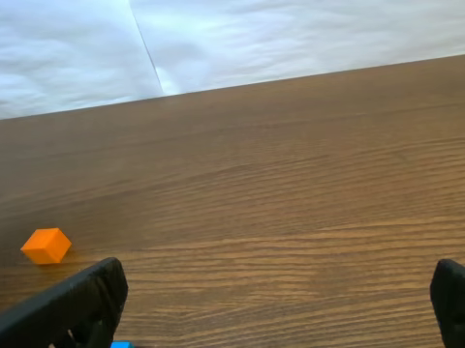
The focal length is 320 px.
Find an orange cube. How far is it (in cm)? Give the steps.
Position in the image: (45, 247)
Edge pixels: (33, 262), (60, 231)
Span in pixels = √((60 − 33)² + (262 − 231)²) = 41 px
Physical span ≈ 4.0 cm
Distance from the camera = focal length × physical span ÷ span in pixels = 320 × 4.0 ÷ 41 = 31.2 cm
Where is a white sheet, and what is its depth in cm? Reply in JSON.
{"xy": [60, 59], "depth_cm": 58.4}
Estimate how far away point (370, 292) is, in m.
0.26
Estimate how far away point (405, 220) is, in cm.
31.2
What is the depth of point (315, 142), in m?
0.44
